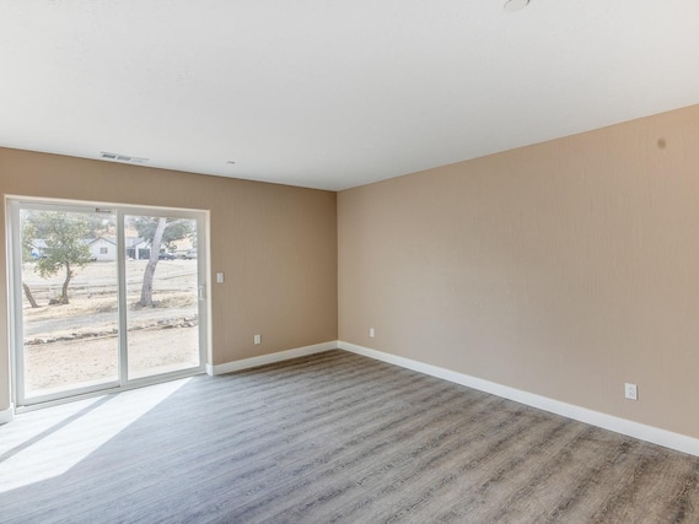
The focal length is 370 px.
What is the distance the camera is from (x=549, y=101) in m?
2.61

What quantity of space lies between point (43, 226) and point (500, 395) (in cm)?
498

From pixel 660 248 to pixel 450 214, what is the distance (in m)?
1.91

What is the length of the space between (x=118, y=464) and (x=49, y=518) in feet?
1.79

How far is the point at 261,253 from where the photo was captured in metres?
4.97

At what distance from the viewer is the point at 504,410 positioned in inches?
140

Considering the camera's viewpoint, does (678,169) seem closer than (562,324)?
Yes

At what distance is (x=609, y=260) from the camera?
3.16 metres

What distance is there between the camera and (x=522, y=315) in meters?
3.72

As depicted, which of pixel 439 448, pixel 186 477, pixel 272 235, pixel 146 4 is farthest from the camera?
pixel 272 235

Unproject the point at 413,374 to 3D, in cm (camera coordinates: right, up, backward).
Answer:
(78, -141, -458)

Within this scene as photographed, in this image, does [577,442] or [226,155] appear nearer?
[577,442]

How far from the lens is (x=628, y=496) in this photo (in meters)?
2.34

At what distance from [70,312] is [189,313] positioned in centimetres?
123

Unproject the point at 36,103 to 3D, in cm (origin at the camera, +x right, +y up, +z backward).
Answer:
(-211, 106, -236)

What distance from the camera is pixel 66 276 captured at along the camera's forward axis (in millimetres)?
3645

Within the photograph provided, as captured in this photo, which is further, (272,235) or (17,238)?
(272,235)

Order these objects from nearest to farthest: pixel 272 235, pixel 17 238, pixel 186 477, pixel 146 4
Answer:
pixel 146 4
pixel 186 477
pixel 17 238
pixel 272 235

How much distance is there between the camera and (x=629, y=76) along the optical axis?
2.29 m

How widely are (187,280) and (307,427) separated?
244 centimetres

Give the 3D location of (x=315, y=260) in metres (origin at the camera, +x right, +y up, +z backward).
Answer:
(-0.54, 0.02, -5.58)

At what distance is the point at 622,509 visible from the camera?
222 centimetres

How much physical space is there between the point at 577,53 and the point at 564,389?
280cm
